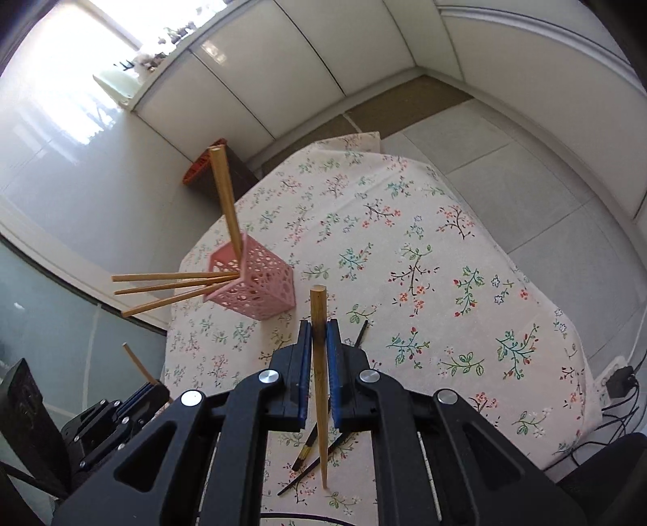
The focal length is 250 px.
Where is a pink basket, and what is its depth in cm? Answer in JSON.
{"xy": [263, 289], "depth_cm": 28.9}
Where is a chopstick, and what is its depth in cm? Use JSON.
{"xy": [216, 154], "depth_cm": 20.8}
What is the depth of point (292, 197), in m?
0.452
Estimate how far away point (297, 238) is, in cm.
39.7
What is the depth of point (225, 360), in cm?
36.0
